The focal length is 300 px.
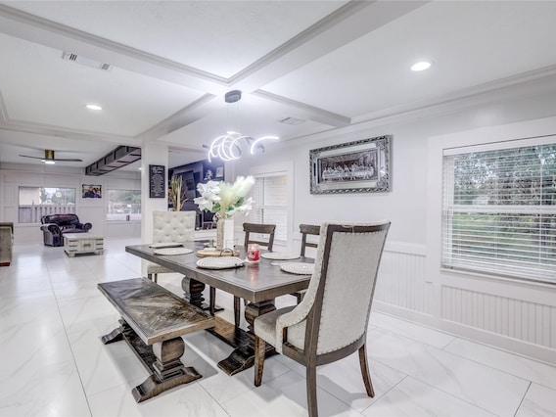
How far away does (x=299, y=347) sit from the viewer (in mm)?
1696

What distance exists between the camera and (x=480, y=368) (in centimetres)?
231

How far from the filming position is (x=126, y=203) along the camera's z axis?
37.5 feet

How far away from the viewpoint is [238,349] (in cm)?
239

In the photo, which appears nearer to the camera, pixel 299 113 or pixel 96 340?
pixel 96 340

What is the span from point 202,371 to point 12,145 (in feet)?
22.0

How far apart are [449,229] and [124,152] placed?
18.6 ft

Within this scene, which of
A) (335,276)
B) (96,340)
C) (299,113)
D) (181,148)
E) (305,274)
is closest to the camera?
(335,276)

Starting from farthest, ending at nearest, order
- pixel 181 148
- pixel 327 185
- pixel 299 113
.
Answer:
pixel 181 148 > pixel 327 185 > pixel 299 113

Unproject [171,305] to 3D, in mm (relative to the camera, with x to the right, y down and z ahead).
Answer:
(-808, 741, 2279)

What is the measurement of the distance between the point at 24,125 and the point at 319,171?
13.3ft

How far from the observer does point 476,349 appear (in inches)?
103

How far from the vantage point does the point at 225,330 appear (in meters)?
2.79

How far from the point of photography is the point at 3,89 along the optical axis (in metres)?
2.87

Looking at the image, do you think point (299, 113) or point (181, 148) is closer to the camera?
point (299, 113)

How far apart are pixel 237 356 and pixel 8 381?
1.56 meters

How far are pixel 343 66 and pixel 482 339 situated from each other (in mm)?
2727

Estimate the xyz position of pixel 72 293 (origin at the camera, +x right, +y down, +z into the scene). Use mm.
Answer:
(-2842, 1173, 4169)

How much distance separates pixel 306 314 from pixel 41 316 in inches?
128

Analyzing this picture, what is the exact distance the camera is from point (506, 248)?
2.66 metres

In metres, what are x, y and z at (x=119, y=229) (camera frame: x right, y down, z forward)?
(-5.84, 0.78, 11.10)

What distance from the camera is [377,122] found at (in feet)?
11.6
